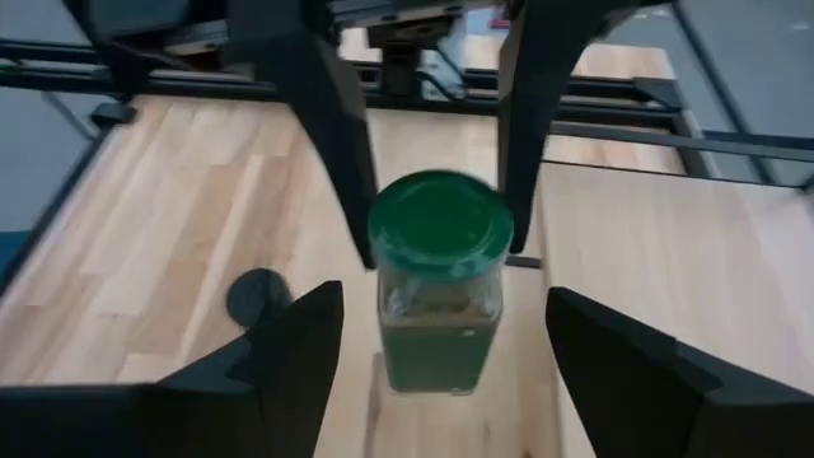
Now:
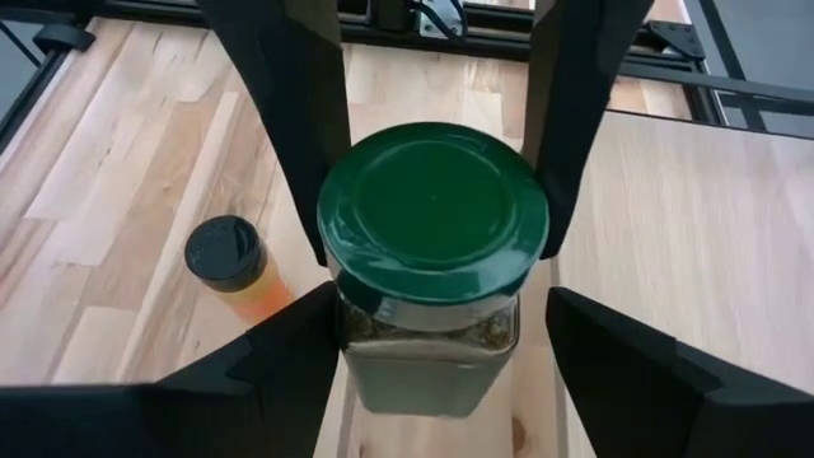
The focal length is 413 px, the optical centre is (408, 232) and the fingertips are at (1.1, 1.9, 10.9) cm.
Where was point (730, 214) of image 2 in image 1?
[704, 253]
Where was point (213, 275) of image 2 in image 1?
[248, 322]
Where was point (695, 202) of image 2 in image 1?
[672, 244]
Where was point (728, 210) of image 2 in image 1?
[701, 247]
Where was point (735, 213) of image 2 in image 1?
[709, 252]
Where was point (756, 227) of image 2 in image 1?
[727, 263]
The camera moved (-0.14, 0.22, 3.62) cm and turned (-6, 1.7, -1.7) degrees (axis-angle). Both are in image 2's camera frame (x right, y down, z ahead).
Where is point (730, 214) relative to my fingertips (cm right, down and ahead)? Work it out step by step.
In image 1: (704, 253)
Lens distortion: small
Corrected for the turn = (704, 253) rotated by (6, -1.7, 1.7) degrees = (685, 218)
Parallax in x = 685 - 730 = -45 px
Pixels from centre = 685 - 408 = 277 px
Depth = (focal length × move right - pixels from centre × move ahead) / parallax = (413 × (-0.14) - 277 × 3.62) / (-45) = (-57.82 - 1002.74) / (-45) = -1060.56 / (-45) = 23.6 cm
Right of the camera ≈ 18.6 cm
Down from the camera ≈ -1.0 cm
Offset = (right, down, depth) - fingertips = (18.6, -1.0, 23.6) - (1.1, 1.9, 10.9) = (17.5, -2.9, 12.7) cm
If I closed now, would that point be between the fingertips? no
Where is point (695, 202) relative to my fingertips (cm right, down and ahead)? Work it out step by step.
In image 1: (672, 244)
Lens distortion: small
Corrected for the turn = (672, 244) rotated by (6, -1.7, 1.7) degrees = (656, 208)
Parallax in x = 656 - 695 = -39 px
Pixels from centre = 656 - 408 = 248 px
Depth = (focal length × move right - pixels from centre × move ahead) / parallax = (413 × (-0.14) - 248 × 3.62) / (-39) = (-57.82 - 897.76) / (-39) = -955.58 / (-39) = 24.5 cm
Right of the camera ≈ 17.2 cm
Down from the camera ≈ -1.8 cm
Offset = (right, down, depth) - fingertips = (17.2, -1.8, 24.5) - (1.1, 1.9, 10.9) = (16.1, -3.7, 13.6) cm
If I closed now, would that point be between the fingertips? no
